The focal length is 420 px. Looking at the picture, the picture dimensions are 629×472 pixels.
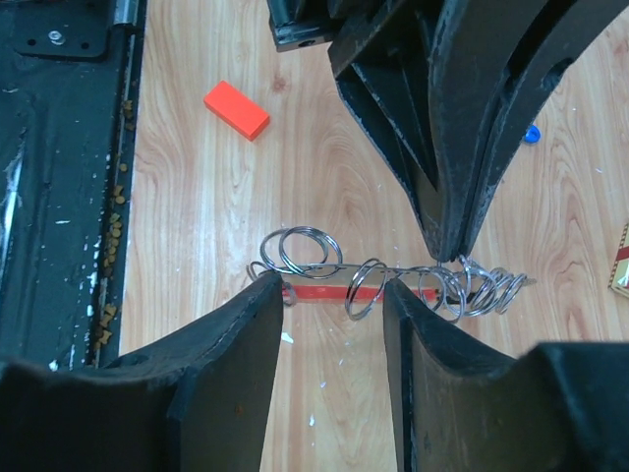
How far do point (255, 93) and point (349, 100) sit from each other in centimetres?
24.0

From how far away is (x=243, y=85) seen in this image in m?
0.371

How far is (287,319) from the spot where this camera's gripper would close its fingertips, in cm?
18.5

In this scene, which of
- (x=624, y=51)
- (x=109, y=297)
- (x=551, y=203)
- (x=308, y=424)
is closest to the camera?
(x=308, y=424)

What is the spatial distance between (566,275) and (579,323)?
1.59 inches

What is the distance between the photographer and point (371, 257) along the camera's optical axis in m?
0.340

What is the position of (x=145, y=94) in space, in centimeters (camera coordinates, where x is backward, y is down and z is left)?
(-36.4, -11.8, 14.0)

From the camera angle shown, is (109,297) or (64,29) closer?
(109,297)

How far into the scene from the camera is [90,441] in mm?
46

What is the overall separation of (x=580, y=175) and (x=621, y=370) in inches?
16.09

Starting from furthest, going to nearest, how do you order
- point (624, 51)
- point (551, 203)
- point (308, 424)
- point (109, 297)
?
point (624, 51)
point (551, 203)
point (109, 297)
point (308, 424)

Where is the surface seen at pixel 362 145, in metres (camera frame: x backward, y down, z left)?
(-0.363, -0.079, -0.042)

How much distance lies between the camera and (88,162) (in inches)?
13.67

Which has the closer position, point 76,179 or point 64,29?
point 76,179

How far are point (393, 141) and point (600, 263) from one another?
0.302m

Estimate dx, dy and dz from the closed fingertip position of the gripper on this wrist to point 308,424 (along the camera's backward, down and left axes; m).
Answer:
(-0.160, 0.120, 0.010)

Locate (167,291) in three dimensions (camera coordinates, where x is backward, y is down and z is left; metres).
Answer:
(-0.327, 0.042, 0.109)

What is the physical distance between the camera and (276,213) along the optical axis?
13.58 inches

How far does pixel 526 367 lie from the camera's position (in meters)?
0.033

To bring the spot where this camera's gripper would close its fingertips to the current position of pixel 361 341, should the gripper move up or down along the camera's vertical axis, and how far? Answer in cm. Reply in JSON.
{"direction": "down", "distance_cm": 6.4}

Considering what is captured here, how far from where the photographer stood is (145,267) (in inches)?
13.00

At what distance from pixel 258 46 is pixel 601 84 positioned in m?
0.335

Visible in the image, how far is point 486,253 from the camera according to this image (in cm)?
34.6

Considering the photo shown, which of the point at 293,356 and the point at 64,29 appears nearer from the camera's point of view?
the point at 293,356

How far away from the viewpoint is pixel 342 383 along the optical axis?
31.7 centimetres

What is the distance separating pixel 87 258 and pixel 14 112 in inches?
5.25

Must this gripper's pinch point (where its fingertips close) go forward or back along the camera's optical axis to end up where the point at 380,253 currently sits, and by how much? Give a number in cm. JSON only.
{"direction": "forward", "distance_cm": 19.3}
